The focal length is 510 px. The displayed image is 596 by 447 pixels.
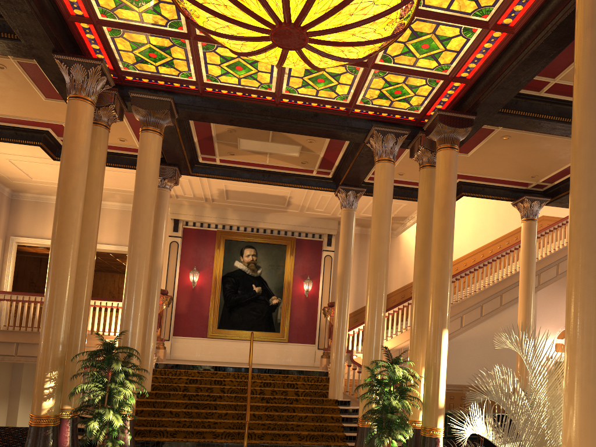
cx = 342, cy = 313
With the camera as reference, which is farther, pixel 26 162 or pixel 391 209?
pixel 26 162

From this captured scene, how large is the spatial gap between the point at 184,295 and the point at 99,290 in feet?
22.6

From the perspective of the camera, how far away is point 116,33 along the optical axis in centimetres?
697

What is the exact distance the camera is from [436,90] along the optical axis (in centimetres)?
798

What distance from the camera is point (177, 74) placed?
7.93 m

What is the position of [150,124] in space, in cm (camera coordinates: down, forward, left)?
(-304, 811, 305)

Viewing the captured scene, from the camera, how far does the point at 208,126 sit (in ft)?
32.1

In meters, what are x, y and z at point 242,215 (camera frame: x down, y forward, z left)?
(-3.10, 15.98, 3.06)

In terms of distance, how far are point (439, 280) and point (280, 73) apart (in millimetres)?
4017

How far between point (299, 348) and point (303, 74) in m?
9.93

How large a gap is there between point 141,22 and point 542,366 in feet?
21.9

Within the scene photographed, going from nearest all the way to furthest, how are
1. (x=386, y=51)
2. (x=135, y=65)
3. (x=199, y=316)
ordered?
1. (x=386, y=51)
2. (x=135, y=65)
3. (x=199, y=316)

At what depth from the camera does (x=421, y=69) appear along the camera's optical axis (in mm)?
7426

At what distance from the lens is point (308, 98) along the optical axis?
8427 mm

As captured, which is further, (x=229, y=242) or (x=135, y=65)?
(x=229, y=242)

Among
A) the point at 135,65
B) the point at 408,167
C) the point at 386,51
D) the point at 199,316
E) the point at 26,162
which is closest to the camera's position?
the point at 386,51

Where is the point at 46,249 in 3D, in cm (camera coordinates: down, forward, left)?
(-206, 1626, 940)

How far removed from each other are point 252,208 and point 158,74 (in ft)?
25.2

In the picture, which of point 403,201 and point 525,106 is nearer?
point 525,106

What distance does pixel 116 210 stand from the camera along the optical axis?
627 inches

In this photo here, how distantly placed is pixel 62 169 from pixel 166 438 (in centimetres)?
511

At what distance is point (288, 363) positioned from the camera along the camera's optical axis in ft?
53.4

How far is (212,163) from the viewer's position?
1165cm
